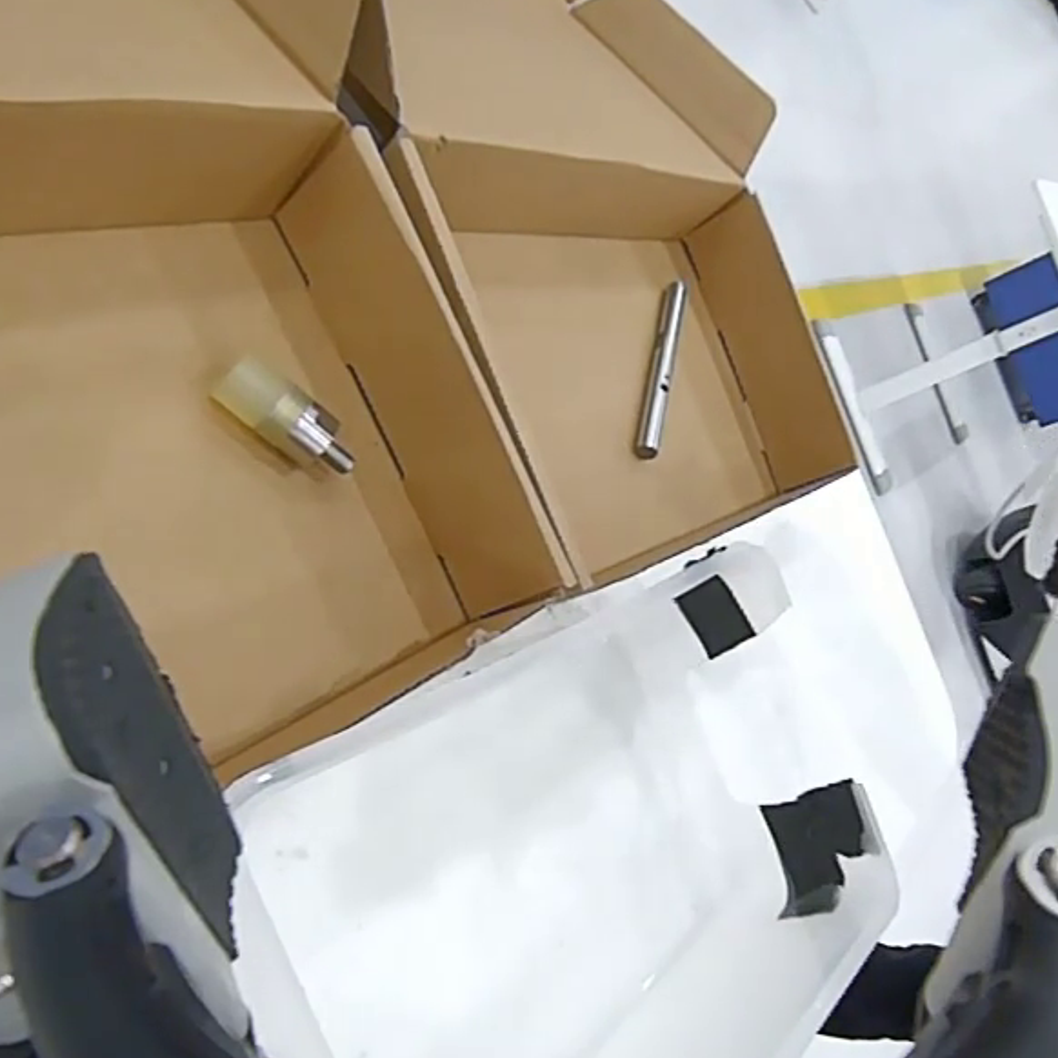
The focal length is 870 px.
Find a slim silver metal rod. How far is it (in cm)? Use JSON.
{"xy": [660, 373], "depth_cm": 54.5}
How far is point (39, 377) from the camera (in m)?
0.30
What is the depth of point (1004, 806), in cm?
10.1
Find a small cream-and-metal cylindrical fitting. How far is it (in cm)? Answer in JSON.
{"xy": [277, 419], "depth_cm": 34.2}
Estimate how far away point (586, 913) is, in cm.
40.8
